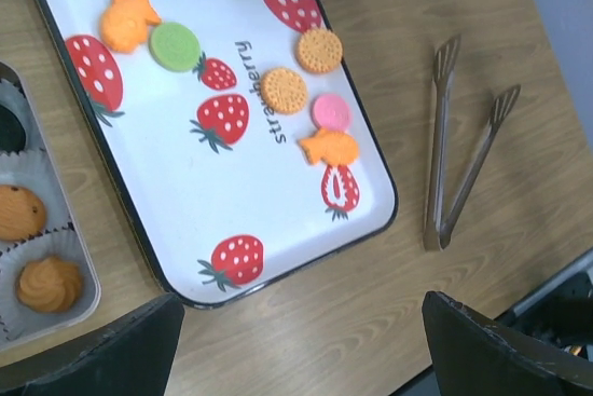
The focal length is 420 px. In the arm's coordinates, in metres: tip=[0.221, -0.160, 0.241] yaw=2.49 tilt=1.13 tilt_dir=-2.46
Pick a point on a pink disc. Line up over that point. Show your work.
Pink disc: at (329, 109)
Spot straight below the gripper: (182, 322)
Offset right in the picture ≈ 0.137 m
Offset up in the picture ≈ 0.221 m
Picture right, in the arm's axes = (cos(yaw), sin(yaw)) = (cos(2.49), sin(2.49)) = (-0.795, 0.606)
Picture up, in the arm's axes = (-sin(yaw), cos(yaw)) = (-0.606, -0.795)
Move = offset right × picture right + offset up × picture up = 0.137 × (-0.795, 0.606) + 0.221 × (-0.606, -0.795) = (-0.243, -0.093) m
New position = tip + move = (0.221, -0.160) + (-0.243, -0.093) = (-0.022, -0.253) m
Distance to move = √((-0.243)² + (-0.093)²) = 0.260 m
Lined up before moving (within 0.02 m)? 0.260 ≥ 0.02, so no
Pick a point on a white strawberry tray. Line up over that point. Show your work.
White strawberry tray: at (231, 210)
Spot straight below the gripper: (182, 322)
Offset right in the picture ≈ 0.038 m
Offset up in the picture ≈ 0.102 m
Picture right, in the arm's axes = (cos(yaw), sin(yaw)) = (cos(2.49), sin(2.49)) = (-0.795, 0.606)
Picture up, in the arm's axes = (-sin(yaw), cos(yaw)) = (-0.606, -0.795)
Move = offset right × picture right + offset up × picture up = 0.038 × (-0.795, 0.606) + 0.102 × (-0.606, -0.795) = (-0.092, -0.058) m
New position = tip + move = (0.221, -0.160) + (-0.092, -0.058) = (0.129, -0.218) m
Distance to move = √((-0.092)² + (-0.058)²) = 0.109 m
Lined up before moving (within 0.02 m)? 0.109 ≥ 0.02, so no
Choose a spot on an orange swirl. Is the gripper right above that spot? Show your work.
Orange swirl: at (51, 282)
Spot straight below the gripper: (182, 322)
Offset right in the picture ≈ -0.098 m
Offset up in the picture ≈ 0.027 m
Picture right, in the arm's axes = (cos(yaw), sin(yaw)) = (cos(2.49), sin(2.49)) = (-0.795, 0.606)
Picture up, in the arm's axes = (-sin(yaw), cos(yaw)) = (-0.606, -0.795)
Move = offset right × picture right + offset up × picture up = -0.098 × (-0.795, 0.606) + 0.027 × (-0.606, -0.795) = (0.062, -0.081) m
New position = tip + move = (0.221, -0.160) + (0.062, -0.081) = (0.283, -0.241) m
Distance to move = √(0.062² + (-0.081)²) = 0.102 m
Lined up (within 0.02 m)? 0.102 ≥ 0.02, so no
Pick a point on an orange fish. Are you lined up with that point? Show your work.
Orange fish: at (334, 147)
Spot straight below the gripper: (182, 322)
Offset right in the picture ≈ 0.139 m
Offset up in the picture ≈ 0.177 m
Picture right, in the arm's axes = (cos(yaw), sin(yaw)) = (cos(2.49), sin(2.49)) = (-0.795, 0.606)
Picture up, in the arm's axes = (-sin(yaw), cos(yaw)) = (-0.606, -0.795)
Move = offset right × picture right + offset up × picture up = 0.139 × (-0.795, 0.606) + 0.177 × (-0.606, -0.795) = (-0.218, -0.056) m
New position = tip + move = (0.221, -0.160) + (-0.218, -0.056) = (0.003, -0.216) m
Distance to move = √((-0.218)² + (-0.056)²) = 0.225 m
Lined up (within 0.02 m)? 0.225 ≥ 0.02, so no
